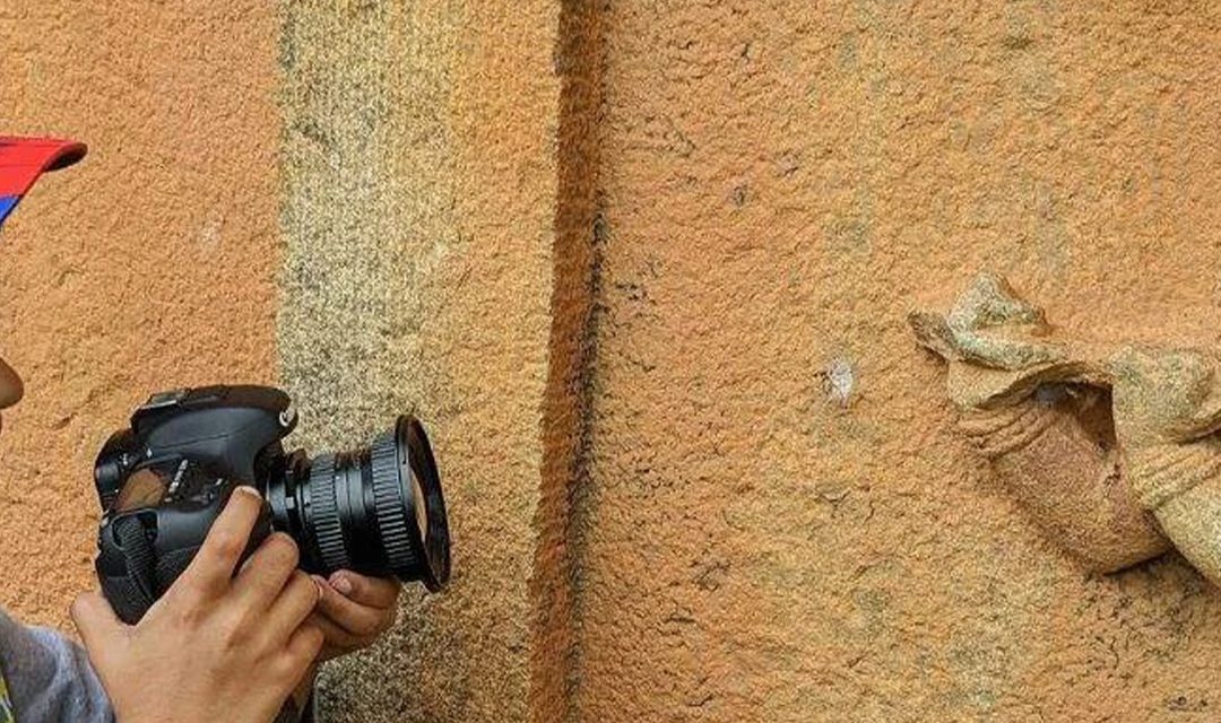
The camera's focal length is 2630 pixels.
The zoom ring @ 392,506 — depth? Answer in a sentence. The z-distance from the camera to the zoom ring @ 392,506 is 1.3 meters.
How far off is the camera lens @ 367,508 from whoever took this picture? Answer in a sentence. The camera sees the camera lens @ 367,508 at a depth of 1.3 meters.
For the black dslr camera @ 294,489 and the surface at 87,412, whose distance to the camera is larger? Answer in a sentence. Between the black dslr camera @ 294,489 and the surface at 87,412, the greater distance from the camera belongs to the surface at 87,412.
